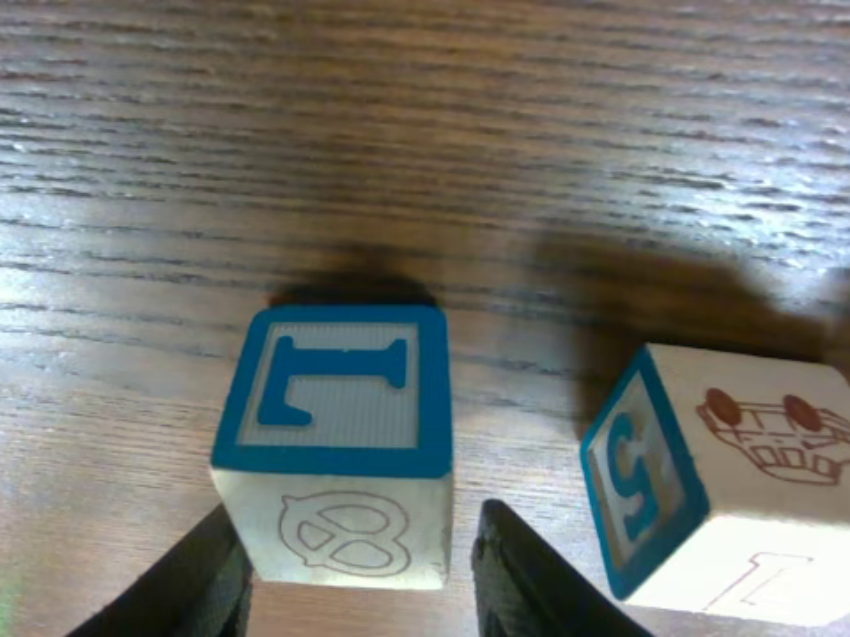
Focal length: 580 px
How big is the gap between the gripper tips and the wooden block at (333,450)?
Estimated at 2.9 cm.
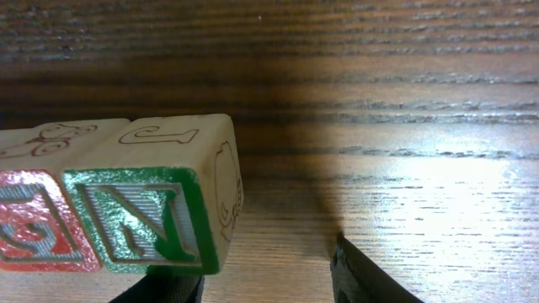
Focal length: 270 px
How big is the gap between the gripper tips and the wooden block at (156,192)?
Estimated at 5.2 cm.
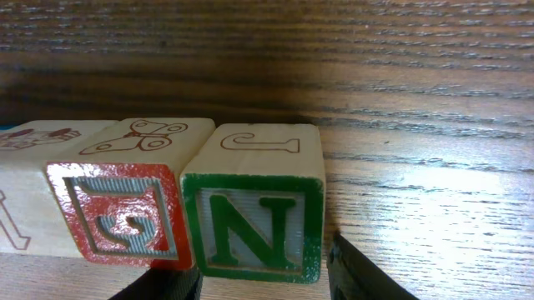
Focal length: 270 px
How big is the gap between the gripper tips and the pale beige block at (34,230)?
Estimated at 6.5 cm.
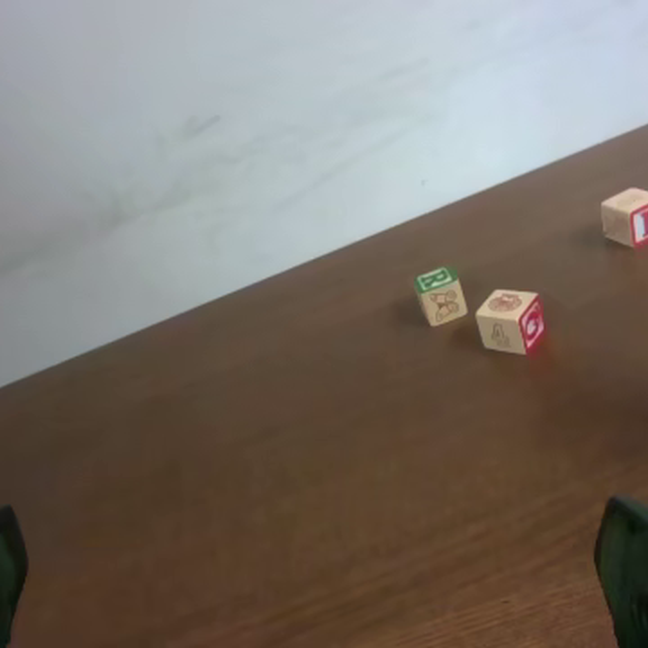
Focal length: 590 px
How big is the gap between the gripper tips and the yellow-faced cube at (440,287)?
Estimated at 34.8 cm.
